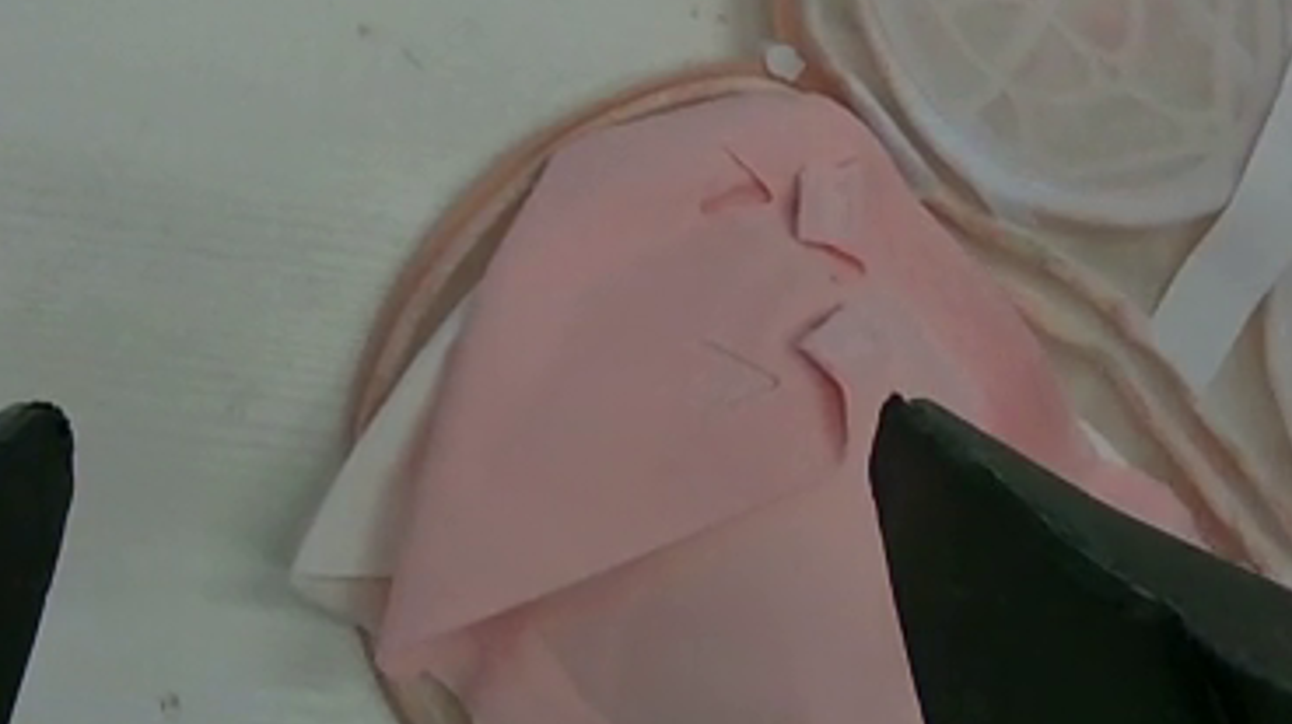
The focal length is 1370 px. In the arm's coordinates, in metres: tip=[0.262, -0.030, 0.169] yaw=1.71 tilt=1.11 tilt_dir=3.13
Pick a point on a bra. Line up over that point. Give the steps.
Bra: pixel (474, 463)
Where the gripper would land: (306, 475)
Gap right in the picture ≈ 0.028 m
Gap up in the picture ≈ 0.001 m
Picture right, in the arm's axes = (cos(yaw), sin(yaw)) = (cos(1.71), sin(1.71)) = (-0.139, 0.990)
Picture up, in the arm's axes = (-sin(yaw), cos(yaw)) = (-0.990, -0.139)
Move = gap right * picture right + gap up * picture up = 0.028 * (-0.139, 0.990) + 0.001 * (-0.990, -0.139) = (-0.005, 0.028) m
Goal = tip + move = (0.262, -0.030) + (-0.005, 0.028) = (0.257, -0.002) m
Length of the move = sqrt((-0.005)^2 + 0.028^2) = 0.028 m
Already lined up (within 0.02 m)? 0.028 >= 0.02, so no
